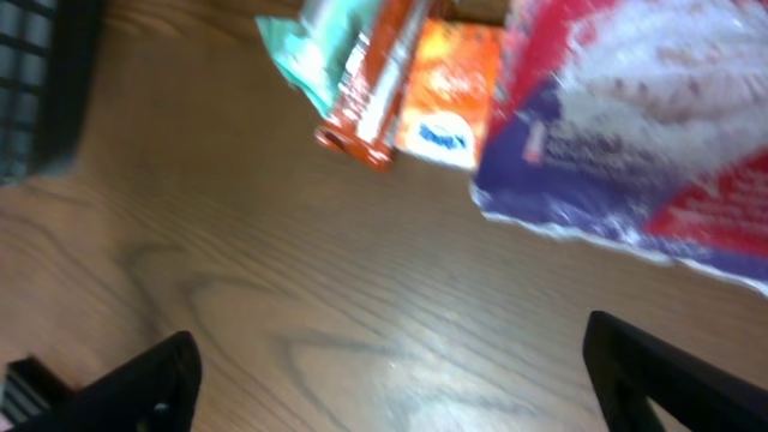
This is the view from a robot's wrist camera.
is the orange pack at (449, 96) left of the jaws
No
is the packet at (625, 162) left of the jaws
No
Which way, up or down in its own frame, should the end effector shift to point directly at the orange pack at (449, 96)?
Up.
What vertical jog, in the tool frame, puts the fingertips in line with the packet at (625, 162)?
Up by 28 millimetres.
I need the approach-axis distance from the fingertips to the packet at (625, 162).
Approximately 69 millimetres.
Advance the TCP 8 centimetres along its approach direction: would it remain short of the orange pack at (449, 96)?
Yes
